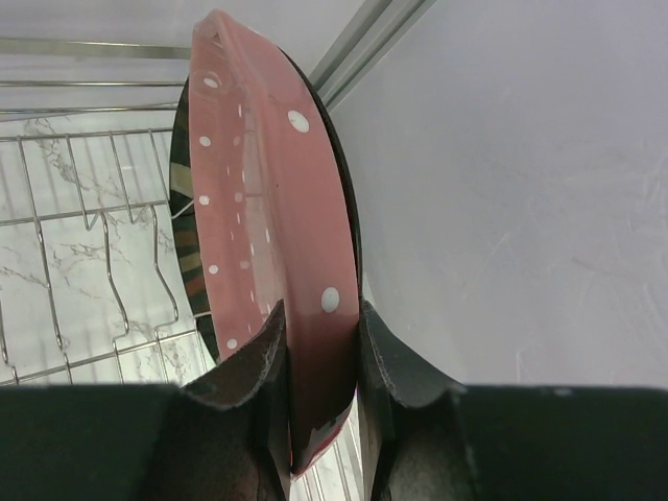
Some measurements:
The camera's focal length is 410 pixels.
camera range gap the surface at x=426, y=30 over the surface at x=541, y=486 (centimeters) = 28.1
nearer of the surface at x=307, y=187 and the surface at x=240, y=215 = surface at x=307, y=187
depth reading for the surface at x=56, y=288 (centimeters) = 31.2
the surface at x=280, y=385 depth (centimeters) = 9.5
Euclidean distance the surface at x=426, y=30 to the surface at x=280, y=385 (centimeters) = 30.6
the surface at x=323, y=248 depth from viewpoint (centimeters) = 11.4
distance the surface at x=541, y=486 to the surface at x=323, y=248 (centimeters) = 8.8
